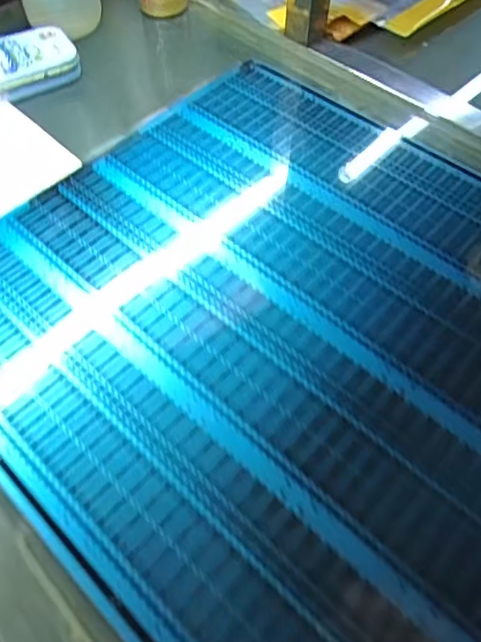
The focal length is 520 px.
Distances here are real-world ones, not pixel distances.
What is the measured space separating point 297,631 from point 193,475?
0.09m

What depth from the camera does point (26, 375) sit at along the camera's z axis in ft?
1.00

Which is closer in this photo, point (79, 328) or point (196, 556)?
point (196, 556)

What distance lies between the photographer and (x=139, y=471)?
276 mm

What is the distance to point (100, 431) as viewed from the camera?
0.939 feet

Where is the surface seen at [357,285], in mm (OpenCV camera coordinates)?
(76, -23, 346)

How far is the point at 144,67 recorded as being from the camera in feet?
1.93

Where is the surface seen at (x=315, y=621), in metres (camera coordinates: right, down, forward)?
(0.034, 0.137, 0.242)

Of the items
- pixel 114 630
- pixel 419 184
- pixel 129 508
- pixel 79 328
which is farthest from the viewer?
pixel 419 184

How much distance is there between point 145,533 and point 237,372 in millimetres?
101

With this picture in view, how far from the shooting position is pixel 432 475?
0.28 meters

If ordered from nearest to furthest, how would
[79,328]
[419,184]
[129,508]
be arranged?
1. [129,508]
2. [79,328]
3. [419,184]

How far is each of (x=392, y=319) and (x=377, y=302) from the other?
0.01 metres

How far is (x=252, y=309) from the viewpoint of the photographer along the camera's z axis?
1.093 ft

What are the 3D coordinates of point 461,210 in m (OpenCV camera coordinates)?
(0.160, -0.080, 0.385)

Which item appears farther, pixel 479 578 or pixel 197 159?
pixel 197 159

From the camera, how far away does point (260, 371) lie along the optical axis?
1.014ft

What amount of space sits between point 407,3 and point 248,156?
277mm

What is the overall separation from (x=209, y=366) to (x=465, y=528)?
156mm

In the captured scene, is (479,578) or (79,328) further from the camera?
(79,328)

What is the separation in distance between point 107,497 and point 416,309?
216mm

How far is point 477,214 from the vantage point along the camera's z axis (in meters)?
0.38

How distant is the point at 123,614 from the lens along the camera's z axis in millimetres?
240
